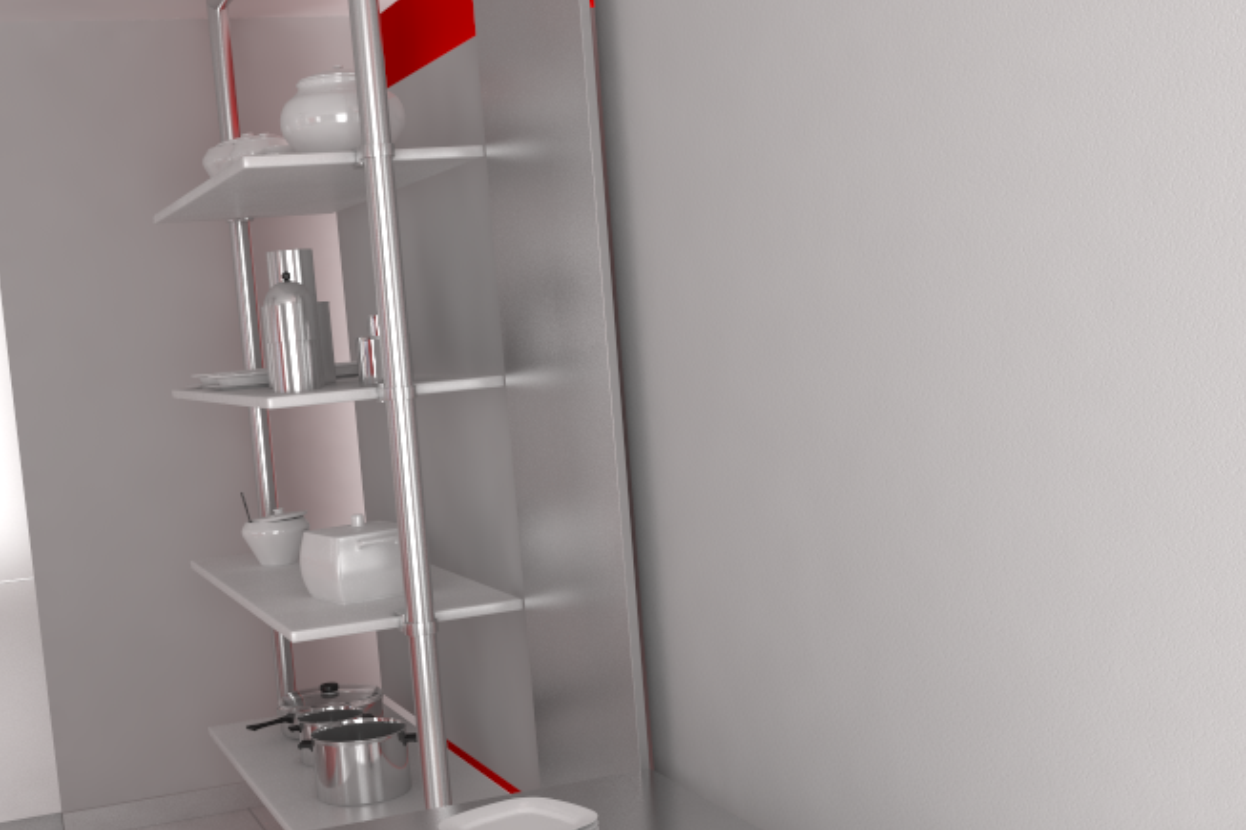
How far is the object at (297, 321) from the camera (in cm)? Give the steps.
Edges: (281, 250), (303, 392)
Physical size ~ 34.4 cm
Size in the image = sqrt((303 - 281)**2 + (392 - 250)**2) = 144 px
Focal length ~ 1690 px
Distance from the camera = focal length * physical size / size in the image = 1690 * 34.4 / 144 = 403.7 cm
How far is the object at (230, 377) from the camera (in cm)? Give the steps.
Edges: (195, 382), (267, 377)
Physical size ~ 20.8 cm
Size in the image = sqrt((267 - 195)**2 + (382 - 377)**2) = 72 px
Distance from the camera = focal length * physical size / size in the image = 1690 * 20.8 / 72 = 488.2 cm
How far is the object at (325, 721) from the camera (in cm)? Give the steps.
Edges: (300, 756), (378, 704)
Physical size ~ 25.4 cm
Size in the image = sqrt((378 - 300)**2 + (756 - 704)**2) = 94 px
Distance from the camera = focal length * physical size / size in the image = 1690 * 25.4 / 94 = 456.7 cm
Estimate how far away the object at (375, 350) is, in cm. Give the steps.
Edges: (373, 315), (372, 384)
Physical size ~ 15.9 cm
Size in the image = sqrt((373 - 372)**2 + (384 - 315)**2) = 69 px
Distance from the camera = focal length * physical size / size in the image = 1690 * 15.9 / 69 = 389.4 cm
